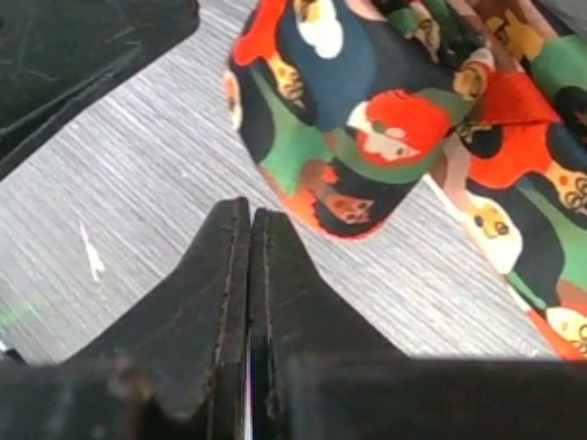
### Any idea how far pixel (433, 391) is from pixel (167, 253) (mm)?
approximately 255 millimeters

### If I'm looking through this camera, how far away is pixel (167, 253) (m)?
approximately 0.29 meters

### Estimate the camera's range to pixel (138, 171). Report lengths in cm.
approximately 28 centimeters

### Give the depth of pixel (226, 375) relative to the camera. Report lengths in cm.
approximately 8 centimeters

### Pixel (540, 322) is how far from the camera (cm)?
approximately 18 centimeters

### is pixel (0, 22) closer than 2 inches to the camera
nope

